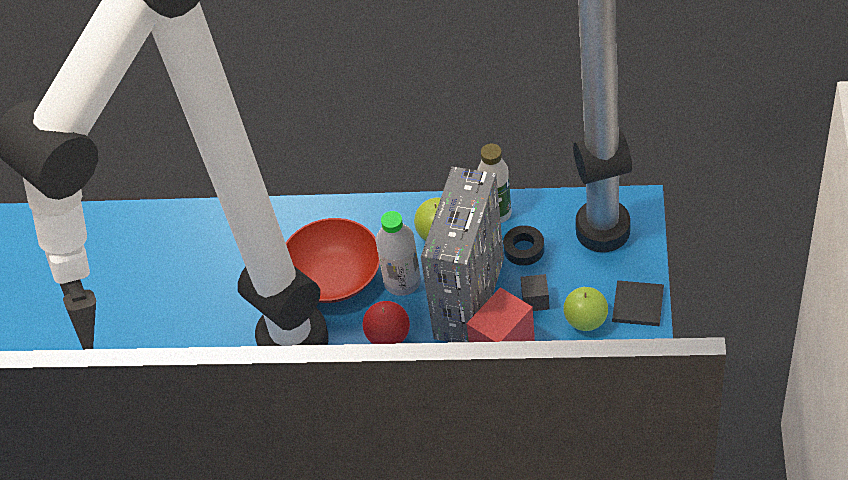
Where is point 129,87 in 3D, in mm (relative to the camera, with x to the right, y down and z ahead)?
(-684, -354, 3708)

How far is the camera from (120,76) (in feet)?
5.68

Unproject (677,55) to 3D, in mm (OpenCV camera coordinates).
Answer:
(573, -417, 3609)

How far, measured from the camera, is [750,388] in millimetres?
3070

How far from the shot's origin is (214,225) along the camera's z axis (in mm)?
2477

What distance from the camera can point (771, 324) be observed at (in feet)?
10.34

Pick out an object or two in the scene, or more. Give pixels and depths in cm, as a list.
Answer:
- bottle (397, 255): 228.4 cm
- block (502, 320): 221.7 cm

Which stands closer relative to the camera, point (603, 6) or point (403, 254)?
point (603, 6)

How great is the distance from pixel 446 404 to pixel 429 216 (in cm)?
75.1

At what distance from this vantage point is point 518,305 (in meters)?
2.23

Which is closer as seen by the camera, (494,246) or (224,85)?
(224,85)

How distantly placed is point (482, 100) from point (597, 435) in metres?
1.97

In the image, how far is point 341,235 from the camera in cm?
241.7

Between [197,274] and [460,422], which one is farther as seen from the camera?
[197,274]

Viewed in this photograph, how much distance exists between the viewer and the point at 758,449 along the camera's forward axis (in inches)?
117.67

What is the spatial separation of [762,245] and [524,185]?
1.699ft

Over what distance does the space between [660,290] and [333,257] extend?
492 millimetres

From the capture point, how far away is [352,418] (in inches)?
65.99
